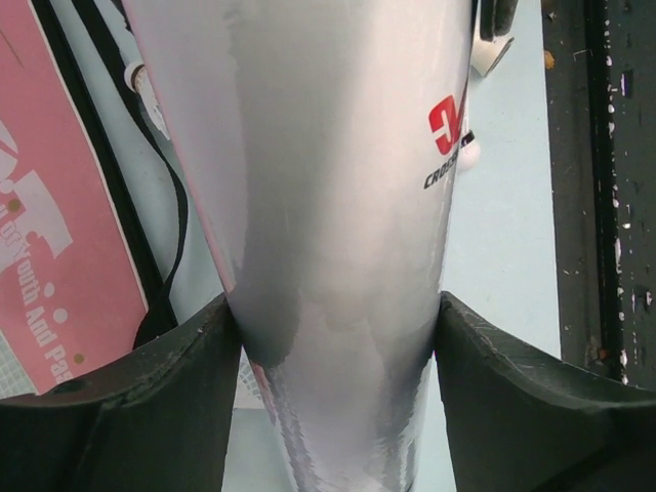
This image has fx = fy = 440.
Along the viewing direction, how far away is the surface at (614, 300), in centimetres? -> 30.7 centimetres or so.
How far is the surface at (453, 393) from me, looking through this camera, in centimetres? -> The depth is 11.8 centimetres.
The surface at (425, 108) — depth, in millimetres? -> Estimated at 79 millimetres.
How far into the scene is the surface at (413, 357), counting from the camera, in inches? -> Somewhere near 4.8 inches.
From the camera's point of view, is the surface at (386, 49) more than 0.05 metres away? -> yep
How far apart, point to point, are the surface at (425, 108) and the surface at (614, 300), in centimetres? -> 30.4 centimetres or so.
